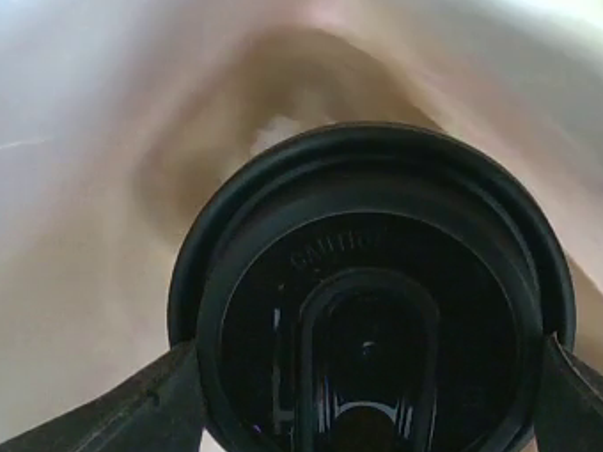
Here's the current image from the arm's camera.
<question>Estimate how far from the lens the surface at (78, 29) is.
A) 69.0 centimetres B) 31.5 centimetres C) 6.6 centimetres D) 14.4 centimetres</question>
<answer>B)</answer>
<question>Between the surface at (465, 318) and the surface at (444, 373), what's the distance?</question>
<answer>1.2 centimetres</answer>
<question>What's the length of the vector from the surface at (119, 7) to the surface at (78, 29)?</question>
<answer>2.0 centimetres</answer>
